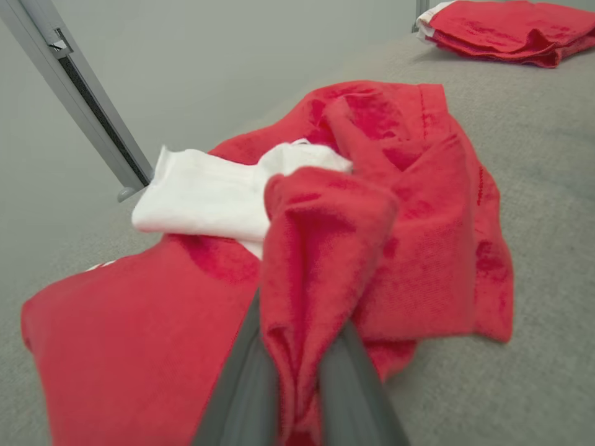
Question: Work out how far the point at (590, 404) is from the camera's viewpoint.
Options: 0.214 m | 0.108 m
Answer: 0.108 m

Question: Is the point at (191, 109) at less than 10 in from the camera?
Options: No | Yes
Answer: No

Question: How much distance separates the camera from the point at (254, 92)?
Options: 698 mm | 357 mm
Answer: 698 mm

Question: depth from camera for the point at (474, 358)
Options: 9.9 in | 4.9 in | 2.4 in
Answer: 4.9 in

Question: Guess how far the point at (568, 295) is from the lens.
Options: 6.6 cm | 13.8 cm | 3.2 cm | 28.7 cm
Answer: 13.8 cm

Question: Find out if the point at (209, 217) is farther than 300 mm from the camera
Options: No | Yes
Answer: No

